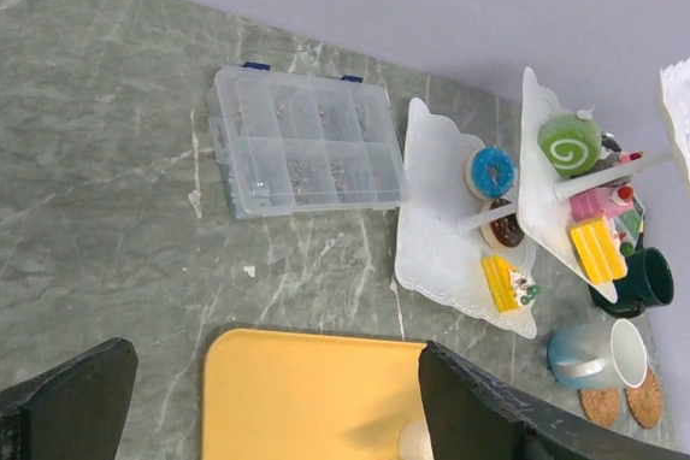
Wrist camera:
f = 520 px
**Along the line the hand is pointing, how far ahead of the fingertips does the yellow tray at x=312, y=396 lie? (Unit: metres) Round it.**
0.15 m forward.

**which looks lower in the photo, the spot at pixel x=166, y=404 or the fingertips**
The spot at pixel x=166, y=404 is lower in the photo.

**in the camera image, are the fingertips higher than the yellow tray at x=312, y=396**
Yes.

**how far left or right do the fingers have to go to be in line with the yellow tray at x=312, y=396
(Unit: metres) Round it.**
Maybe 0.02 m to the right.

